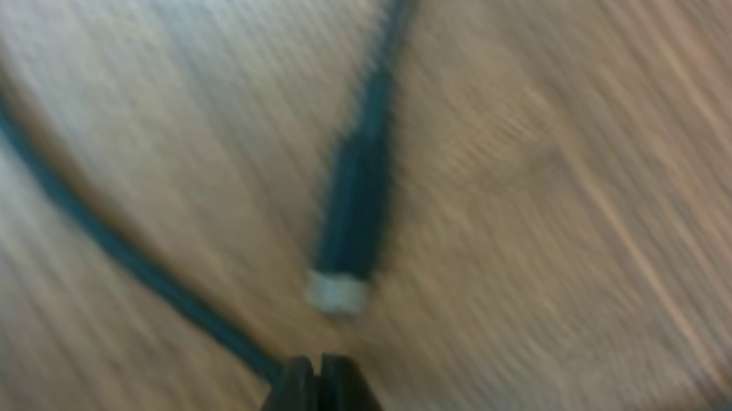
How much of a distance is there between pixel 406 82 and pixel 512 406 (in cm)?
6.0

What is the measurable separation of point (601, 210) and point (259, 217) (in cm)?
6.1

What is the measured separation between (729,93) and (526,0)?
41mm

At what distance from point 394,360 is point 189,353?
0.04 m

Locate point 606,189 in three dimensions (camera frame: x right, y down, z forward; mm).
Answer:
(43, -3, 106)

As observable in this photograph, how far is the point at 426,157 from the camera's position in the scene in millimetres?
103

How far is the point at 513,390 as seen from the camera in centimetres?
10.6

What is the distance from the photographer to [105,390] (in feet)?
0.32

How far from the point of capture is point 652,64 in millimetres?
106

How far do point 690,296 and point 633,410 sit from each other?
0.075 feet

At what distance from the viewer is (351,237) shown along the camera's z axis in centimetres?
9.9

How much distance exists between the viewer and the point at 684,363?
10.8cm

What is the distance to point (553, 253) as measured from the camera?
105mm

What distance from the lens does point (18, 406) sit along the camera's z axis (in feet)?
0.32

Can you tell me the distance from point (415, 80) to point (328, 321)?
45 mm

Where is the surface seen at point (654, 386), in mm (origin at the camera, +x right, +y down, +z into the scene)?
(51, 32, 108)

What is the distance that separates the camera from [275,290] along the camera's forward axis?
10.1cm

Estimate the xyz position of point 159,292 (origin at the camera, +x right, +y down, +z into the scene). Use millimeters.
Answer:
(-36, 15, 99)
